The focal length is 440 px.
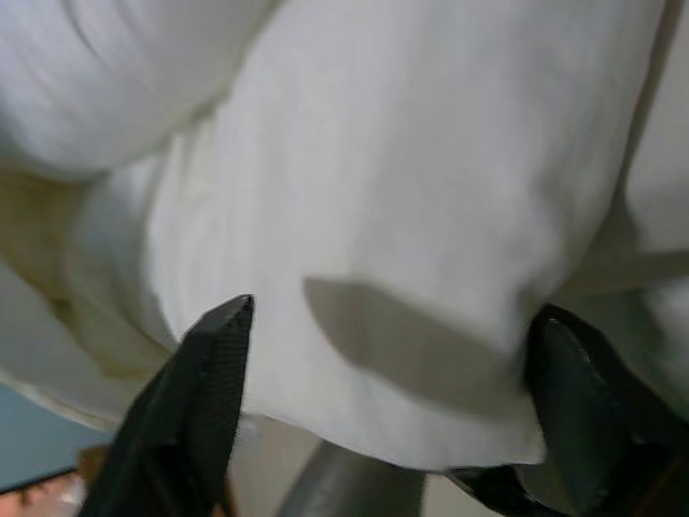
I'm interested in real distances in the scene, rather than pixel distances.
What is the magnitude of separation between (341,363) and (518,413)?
4.4 centimetres

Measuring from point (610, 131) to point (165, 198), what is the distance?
0.242m

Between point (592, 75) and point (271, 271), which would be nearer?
point (592, 75)

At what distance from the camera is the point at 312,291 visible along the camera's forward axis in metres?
0.116

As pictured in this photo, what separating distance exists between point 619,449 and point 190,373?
72 millimetres

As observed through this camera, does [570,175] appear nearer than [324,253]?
Yes

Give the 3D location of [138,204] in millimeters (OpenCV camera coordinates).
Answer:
(-134, -33, 291)

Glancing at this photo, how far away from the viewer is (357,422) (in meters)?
0.120

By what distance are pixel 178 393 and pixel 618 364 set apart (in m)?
0.077

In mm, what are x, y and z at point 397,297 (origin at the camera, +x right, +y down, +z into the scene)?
(13, 10, 100)

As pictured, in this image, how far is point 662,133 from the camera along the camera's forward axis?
0.087m

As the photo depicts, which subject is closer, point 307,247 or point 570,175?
point 570,175

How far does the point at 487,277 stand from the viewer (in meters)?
0.089

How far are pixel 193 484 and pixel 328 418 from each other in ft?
0.195

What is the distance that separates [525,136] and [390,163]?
30 mm

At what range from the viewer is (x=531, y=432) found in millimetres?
102

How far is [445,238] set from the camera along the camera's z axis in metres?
0.092

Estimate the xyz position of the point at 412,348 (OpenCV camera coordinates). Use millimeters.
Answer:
(16, 22, 101)

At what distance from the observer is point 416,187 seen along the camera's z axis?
0.099 metres

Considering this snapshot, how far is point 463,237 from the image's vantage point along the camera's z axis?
0.090 m

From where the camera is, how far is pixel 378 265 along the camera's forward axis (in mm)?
101
